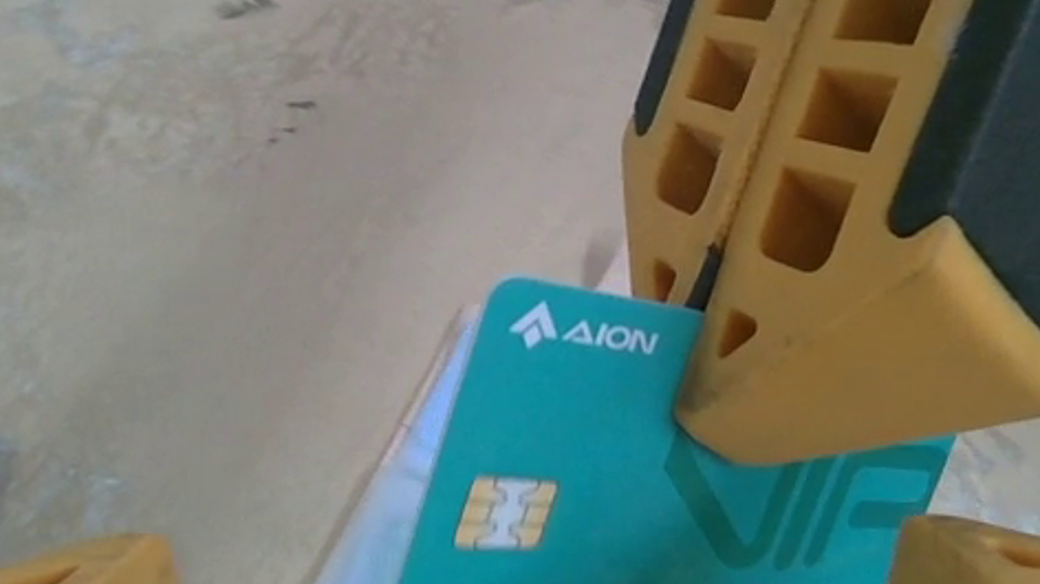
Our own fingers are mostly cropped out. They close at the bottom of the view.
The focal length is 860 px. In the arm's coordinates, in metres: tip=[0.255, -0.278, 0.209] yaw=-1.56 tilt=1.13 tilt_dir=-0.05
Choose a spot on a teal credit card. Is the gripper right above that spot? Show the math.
Teal credit card: at (598, 565)
Where the gripper would land: (522, 565)
Gap right in the picture ≈ 0.010 m
Gap up in the picture ≈ 0.002 m
Picture right, in the arm's axes = (cos(yaw), sin(yaw)) = (cos(-1.56), sin(-1.56)) = (0.011, -1.000)
Picture up, in the arm's axes = (-sin(yaw), cos(yaw)) = (1.000, 0.011)
Move = gap right × picture right + gap up × picture up = 0.010 × (0.011, -1.000) + 0.002 × (1.000, 0.011) = (0.002, -0.010) m
Goal = tip + move = (0.255, -0.278) + (0.002, -0.010) = (0.257, -0.288) m
Distance to move = √(0.002² + (-0.010)²) = 0.010 m
Lined up (within 0.02 m)? 0.010 < 0.02, so yes
